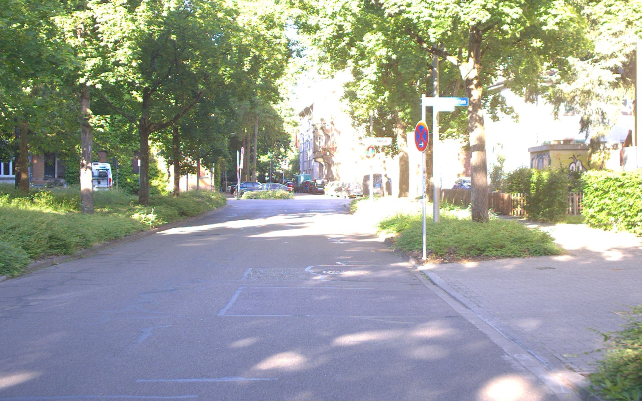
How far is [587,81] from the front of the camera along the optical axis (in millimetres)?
43527

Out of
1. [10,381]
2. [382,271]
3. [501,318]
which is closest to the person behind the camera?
[10,381]

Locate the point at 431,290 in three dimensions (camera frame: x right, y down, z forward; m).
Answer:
(1.65, 1.37, 16.74)

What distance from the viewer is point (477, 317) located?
13.2 metres

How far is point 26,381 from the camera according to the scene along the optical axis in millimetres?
8906

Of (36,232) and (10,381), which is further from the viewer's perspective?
(36,232)

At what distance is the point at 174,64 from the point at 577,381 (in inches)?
1425

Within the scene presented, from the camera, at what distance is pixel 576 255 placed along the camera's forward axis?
21997mm

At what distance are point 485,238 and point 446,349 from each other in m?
11.9

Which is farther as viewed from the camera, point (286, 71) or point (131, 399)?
point (286, 71)

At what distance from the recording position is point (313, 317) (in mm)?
13059

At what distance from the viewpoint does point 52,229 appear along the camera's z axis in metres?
22.8

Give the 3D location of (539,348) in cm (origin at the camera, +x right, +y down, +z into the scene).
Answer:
(206, 141, 1067)

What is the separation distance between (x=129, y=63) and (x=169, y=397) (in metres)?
29.8

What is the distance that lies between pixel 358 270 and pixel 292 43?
2329cm

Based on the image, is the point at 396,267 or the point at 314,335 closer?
the point at 314,335

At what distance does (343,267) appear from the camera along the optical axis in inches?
814

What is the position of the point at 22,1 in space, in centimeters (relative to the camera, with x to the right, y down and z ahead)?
(-586, -384, 2267)

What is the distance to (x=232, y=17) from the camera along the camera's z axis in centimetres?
4135

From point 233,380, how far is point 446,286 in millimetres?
8980

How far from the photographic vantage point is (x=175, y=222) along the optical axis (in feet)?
133

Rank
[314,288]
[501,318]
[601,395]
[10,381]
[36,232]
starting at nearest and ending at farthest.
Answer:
[601,395], [10,381], [501,318], [314,288], [36,232]

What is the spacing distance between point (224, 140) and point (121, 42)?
856 inches
